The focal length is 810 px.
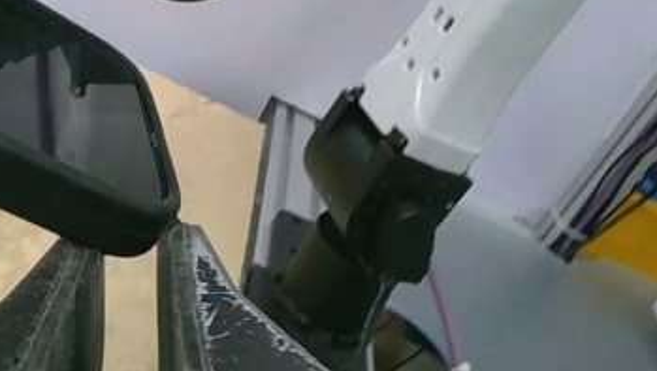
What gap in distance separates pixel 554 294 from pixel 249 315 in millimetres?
694

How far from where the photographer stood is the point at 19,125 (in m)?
0.12

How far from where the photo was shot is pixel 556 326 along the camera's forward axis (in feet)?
2.35

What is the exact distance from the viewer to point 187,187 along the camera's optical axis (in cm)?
60.3

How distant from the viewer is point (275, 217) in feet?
2.02

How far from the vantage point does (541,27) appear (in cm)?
42.5

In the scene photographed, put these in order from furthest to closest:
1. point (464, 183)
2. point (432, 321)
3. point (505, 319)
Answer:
point (505, 319), point (432, 321), point (464, 183)

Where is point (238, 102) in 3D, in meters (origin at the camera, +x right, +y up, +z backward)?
(-0.090, 0.081, -0.789)

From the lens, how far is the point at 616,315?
2.599 feet

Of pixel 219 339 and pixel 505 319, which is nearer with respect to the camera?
pixel 219 339

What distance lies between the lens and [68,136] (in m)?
0.13

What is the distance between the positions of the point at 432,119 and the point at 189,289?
1.113 feet

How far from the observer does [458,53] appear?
1.397 ft

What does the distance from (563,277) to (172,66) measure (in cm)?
41.1

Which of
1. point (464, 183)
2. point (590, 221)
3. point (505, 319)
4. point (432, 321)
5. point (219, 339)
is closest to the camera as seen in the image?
point (219, 339)

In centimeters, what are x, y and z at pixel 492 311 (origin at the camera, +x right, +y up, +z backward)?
(12.4, -9.7, -68.2)

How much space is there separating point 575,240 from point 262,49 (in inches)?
13.59

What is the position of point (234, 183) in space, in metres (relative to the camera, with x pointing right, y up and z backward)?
(-0.076, 0.002, -0.641)

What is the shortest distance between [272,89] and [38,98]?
2.142 feet

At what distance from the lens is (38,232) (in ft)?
1.56

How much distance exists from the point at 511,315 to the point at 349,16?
11.41 inches

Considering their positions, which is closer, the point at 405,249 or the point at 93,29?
the point at 405,249

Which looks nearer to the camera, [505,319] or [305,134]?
[505,319]
